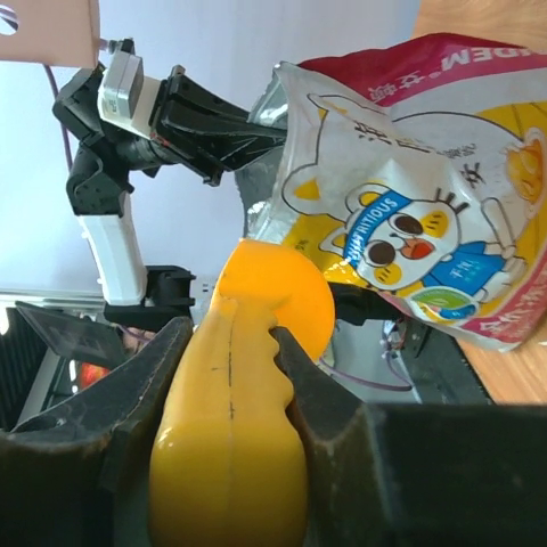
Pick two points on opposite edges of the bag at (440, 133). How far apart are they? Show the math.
Actual size ≈ 22.1 cm
Edge pixels: (373, 288), (481, 40)
Size in pixels = √((481 - 373)² + (288 - 40)²) = 270 px
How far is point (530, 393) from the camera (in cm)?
48.1
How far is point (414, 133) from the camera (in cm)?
36.7
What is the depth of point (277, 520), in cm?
6.8
